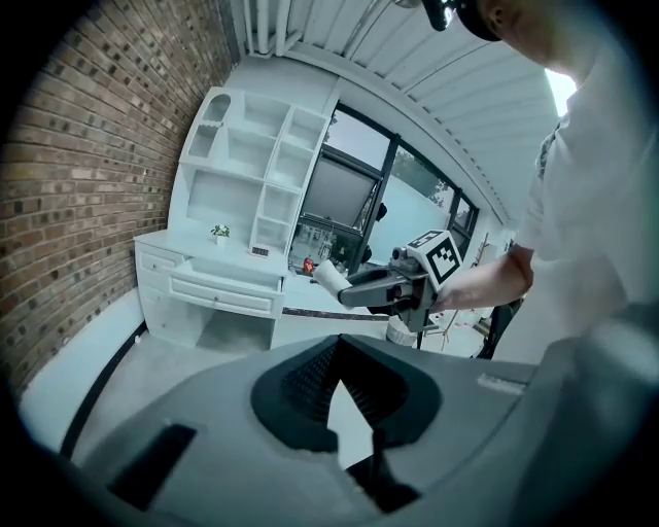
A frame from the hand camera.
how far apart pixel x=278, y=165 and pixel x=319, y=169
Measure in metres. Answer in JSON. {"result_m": 0.63}
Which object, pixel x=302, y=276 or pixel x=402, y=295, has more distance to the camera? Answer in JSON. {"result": "pixel x=302, y=276"}
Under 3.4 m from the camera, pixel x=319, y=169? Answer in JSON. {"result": true}
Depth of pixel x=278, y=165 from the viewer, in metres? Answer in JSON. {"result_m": 1.18}
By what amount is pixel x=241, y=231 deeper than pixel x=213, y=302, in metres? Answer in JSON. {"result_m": 0.70}
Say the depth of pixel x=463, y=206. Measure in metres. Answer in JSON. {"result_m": 2.54}
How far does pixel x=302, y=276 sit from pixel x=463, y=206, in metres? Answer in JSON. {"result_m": 3.43}
